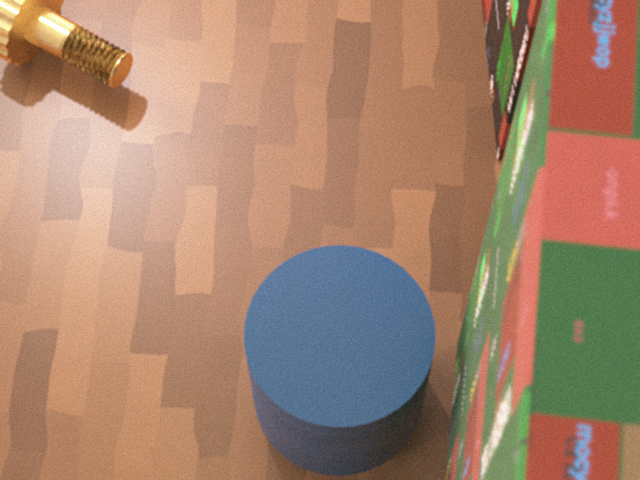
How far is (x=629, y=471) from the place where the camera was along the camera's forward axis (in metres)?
0.204

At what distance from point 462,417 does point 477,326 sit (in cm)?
3.1

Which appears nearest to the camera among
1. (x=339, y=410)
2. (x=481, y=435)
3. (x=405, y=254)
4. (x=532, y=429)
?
(x=532, y=429)

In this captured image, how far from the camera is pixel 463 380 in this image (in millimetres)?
367

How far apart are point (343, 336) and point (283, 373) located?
18mm

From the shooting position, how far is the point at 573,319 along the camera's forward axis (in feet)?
0.698

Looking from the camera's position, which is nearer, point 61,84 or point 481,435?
point 481,435

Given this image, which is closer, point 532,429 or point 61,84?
point 532,429

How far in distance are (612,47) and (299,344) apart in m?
0.156

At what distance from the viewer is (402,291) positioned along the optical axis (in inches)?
14.62

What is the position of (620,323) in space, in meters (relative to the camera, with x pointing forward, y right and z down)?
(0.212, 0.044, 0.012)

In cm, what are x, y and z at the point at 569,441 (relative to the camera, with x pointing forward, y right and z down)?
(20.6, 3.5, 2.8)

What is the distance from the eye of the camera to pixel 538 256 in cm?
21.7

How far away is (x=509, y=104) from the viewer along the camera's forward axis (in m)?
0.411

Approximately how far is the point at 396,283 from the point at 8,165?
5.42 inches

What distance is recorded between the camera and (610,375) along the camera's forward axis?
20.9 cm

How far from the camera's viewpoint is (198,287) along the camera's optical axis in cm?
42.7
